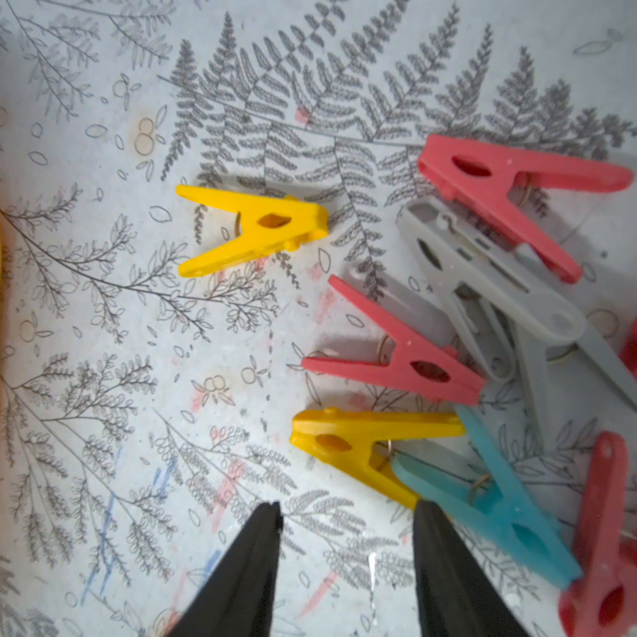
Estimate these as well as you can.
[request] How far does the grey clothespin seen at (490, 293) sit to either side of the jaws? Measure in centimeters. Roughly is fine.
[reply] The lateral move that lines the hand up with the grey clothespin seen at (490, 293) is 4 centimeters to the right.
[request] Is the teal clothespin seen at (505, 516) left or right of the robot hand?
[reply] To grasp the teal clothespin seen at (505, 516), the jaws have to slide right.
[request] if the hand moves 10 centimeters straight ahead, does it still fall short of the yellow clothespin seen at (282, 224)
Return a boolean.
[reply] False
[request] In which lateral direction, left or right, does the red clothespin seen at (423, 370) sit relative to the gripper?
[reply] Compared with the jaws, the red clothespin seen at (423, 370) is off to the right.
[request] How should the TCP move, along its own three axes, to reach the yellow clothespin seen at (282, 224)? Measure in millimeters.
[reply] In the end effector's frame, the offset from the fingertips to the yellow clothespin seen at (282, 224) is 23 millimeters to the left, 60 millimeters up and 60 millimeters forward.
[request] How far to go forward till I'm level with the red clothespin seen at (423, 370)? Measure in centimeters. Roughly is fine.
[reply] The remaining forward travel before the fingers are even with the red clothespin seen at (423, 370) is 3 centimeters.
